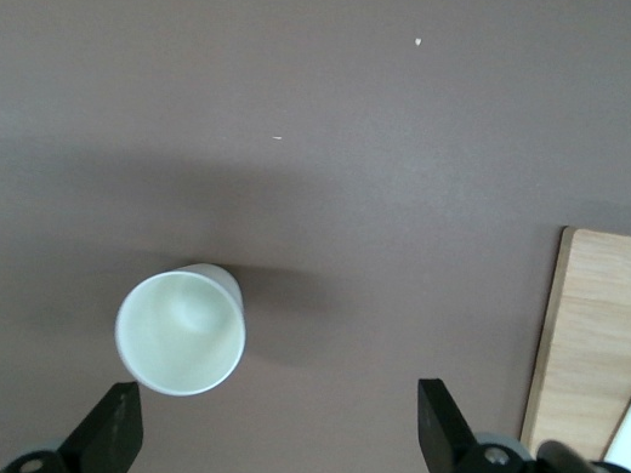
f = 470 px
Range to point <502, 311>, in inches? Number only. 14.3
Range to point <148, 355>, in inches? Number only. 12.0
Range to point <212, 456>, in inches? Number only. 14.7
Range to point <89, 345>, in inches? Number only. 14.3
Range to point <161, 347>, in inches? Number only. 12.6
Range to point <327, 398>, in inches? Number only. 14.5
